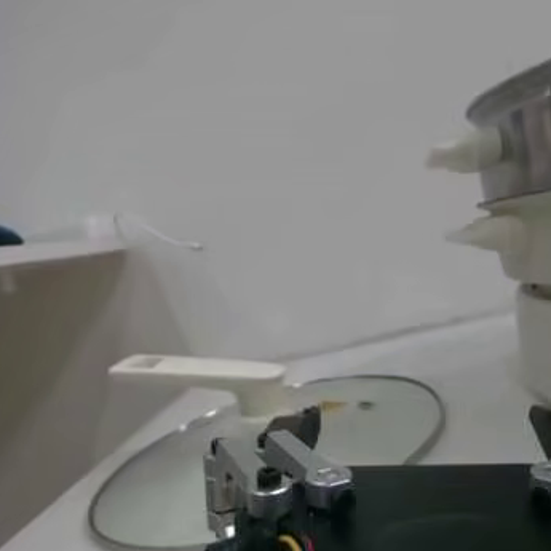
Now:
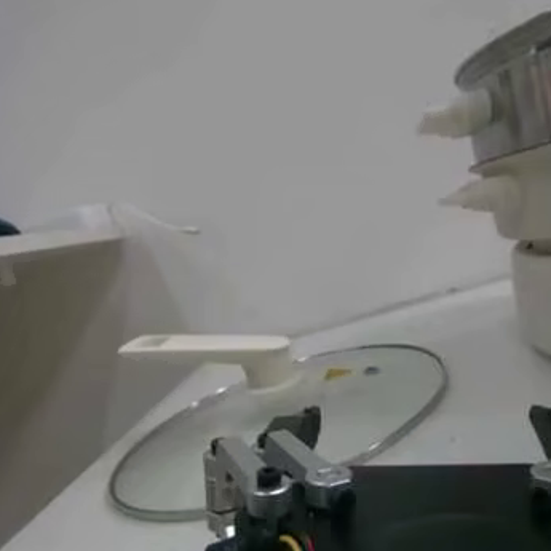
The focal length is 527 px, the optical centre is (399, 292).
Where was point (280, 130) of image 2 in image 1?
[291, 150]
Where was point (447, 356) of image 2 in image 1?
[445, 394]
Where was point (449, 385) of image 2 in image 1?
[446, 426]
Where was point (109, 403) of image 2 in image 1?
[102, 415]
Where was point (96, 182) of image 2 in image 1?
[104, 193]
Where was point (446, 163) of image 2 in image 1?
[456, 192]
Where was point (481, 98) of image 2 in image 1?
[492, 135]
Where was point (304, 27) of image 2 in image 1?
[321, 50]
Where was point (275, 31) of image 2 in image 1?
[292, 52]
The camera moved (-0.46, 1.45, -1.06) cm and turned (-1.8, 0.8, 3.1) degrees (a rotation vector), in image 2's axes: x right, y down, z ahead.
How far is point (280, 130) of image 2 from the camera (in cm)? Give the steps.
Match in image 1: (291, 150)
Lens distortion: small
With the camera's turn undone = (291, 150) rotated by (1.8, -0.8, -3.1) degrees = (274, 138)
Shift in y = 138 - 130 = 8 px, too small to triangulate
Depth by eye ≈ 70.1 cm
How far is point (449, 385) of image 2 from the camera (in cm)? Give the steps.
Match in image 1: (446, 426)
Lens distortion: small
With the camera's turn undone = (446, 426) rotated by (1.8, -0.8, -3.1) degrees = (445, 406)
Shift in y = 406 - 385 = 21 px
Pixels from centre = 406 - 292 = 114 px
Depth = (focal length · move down - pixels from centre · move ahead) / shift = (527 · 1.45 - 114 · (-1.06)) / 21 = (764.15 - (-120.84)) / 21 = 884.99 / 21 = 42.1 cm
